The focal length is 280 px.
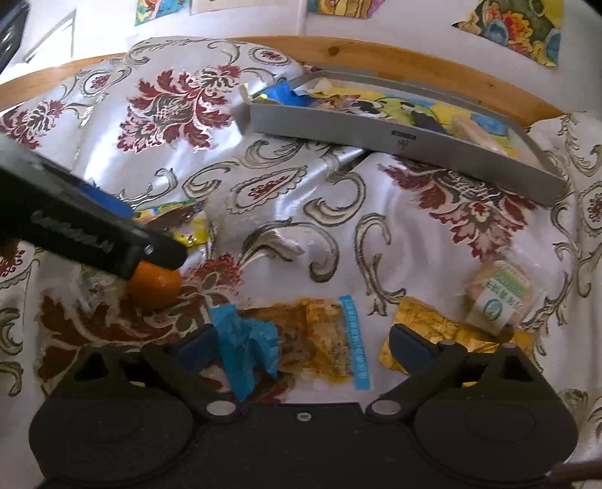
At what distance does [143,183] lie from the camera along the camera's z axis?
0.749ft

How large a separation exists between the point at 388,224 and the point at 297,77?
0.333 metres

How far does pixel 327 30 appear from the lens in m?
0.423

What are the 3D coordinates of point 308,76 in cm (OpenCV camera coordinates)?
(0.6, -30.0, 39.1)

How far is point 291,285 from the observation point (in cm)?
19.0

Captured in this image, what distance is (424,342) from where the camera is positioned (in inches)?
3.81

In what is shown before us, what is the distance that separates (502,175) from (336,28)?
1.471ft

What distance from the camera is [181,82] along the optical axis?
0.298 m

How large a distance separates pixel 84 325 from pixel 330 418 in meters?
0.160

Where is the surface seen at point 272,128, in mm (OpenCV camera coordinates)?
(-36, -144, 283)

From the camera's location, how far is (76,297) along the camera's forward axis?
0.138 metres

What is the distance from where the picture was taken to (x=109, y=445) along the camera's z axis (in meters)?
0.036

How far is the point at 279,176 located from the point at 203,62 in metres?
0.253

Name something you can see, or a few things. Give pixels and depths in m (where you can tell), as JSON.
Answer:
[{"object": "green-labelled wrapper", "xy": [496, 296], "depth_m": 0.149}, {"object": "orange", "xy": [156, 283], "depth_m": 0.159}, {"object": "gold wrapper", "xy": [414, 320]}, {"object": "tray", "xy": [395, 138], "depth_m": 0.239}, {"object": "clear packet", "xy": [323, 338]}]

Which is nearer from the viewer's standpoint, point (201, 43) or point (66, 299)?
point (66, 299)

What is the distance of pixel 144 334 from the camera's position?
0.492 ft

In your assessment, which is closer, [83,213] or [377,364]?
[83,213]
